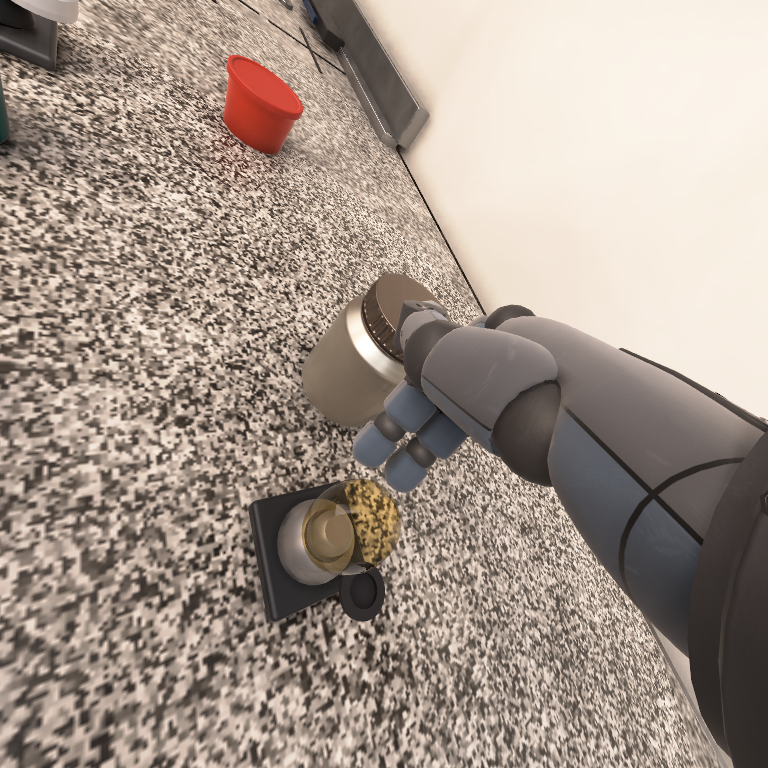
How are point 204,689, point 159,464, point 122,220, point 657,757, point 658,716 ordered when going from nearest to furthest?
point 204,689, point 159,464, point 122,220, point 657,757, point 658,716

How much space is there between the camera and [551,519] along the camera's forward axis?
47.2 centimetres

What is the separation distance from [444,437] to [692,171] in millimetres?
578

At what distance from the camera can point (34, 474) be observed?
200mm

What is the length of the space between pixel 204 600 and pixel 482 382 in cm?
24.0

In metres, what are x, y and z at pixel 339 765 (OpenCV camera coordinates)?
(-0.028, 0.242, 0.214)

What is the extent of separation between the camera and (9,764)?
150mm

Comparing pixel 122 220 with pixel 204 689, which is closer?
pixel 204 689

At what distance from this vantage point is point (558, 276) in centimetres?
58.0

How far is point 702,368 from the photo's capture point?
44.3 centimetres

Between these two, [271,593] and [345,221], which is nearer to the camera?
[271,593]

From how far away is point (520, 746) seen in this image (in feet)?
0.943

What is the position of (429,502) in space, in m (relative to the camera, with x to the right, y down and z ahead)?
(0.049, 0.127, 0.361)

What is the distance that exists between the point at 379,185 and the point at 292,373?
1.777 feet

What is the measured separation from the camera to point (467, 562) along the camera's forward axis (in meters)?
0.351

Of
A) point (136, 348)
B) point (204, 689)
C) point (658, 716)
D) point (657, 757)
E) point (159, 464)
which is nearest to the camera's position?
point (204, 689)

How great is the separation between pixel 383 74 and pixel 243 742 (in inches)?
47.37

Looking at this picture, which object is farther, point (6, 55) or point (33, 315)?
point (6, 55)

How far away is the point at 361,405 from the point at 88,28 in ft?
1.928

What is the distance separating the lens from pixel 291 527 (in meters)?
0.238

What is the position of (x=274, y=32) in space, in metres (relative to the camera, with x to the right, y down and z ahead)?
(-0.254, -0.814, 0.783)

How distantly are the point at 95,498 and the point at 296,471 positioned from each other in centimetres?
13.3

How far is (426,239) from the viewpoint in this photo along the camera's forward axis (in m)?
0.700
